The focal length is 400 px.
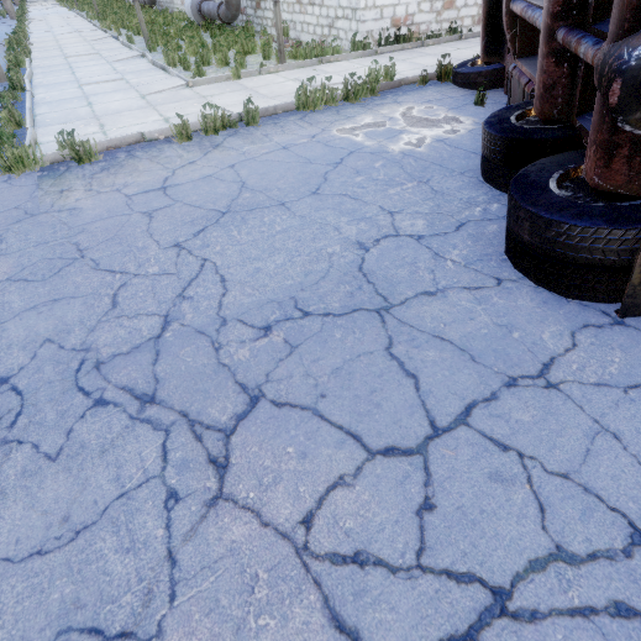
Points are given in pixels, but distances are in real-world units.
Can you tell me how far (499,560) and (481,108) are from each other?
6592mm

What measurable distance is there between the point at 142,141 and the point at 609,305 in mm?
6213

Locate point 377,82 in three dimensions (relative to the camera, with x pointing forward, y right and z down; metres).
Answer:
(7.06, 1.05, -4.41)

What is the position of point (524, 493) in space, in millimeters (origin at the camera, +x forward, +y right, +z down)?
(1892, 956, 805)

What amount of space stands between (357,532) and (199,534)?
0.71 metres

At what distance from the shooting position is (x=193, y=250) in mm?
3585

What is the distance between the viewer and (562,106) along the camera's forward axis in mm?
3553

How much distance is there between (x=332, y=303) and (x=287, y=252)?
0.81 metres

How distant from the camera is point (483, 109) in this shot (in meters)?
6.15

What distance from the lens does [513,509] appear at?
184 cm

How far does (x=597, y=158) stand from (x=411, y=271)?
56.3 inches

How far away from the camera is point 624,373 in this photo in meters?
2.34

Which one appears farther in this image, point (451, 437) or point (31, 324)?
point (31, 324)

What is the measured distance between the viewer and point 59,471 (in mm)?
2111

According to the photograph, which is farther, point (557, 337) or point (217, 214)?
point (217, 214)

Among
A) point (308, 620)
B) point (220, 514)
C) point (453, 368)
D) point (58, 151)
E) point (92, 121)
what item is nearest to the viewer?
point (308, 620)

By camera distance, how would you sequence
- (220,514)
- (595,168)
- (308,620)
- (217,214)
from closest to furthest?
(308,620) → (220,514) → (595,168) → (217,214)

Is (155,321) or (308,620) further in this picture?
(155,321)

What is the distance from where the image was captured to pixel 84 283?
3.30m

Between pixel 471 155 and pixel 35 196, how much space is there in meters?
5.30

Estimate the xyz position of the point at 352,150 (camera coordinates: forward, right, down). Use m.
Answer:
(5.17, 0.43, -2.29)

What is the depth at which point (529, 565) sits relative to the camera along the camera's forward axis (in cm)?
169

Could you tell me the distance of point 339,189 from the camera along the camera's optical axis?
14.2 ft
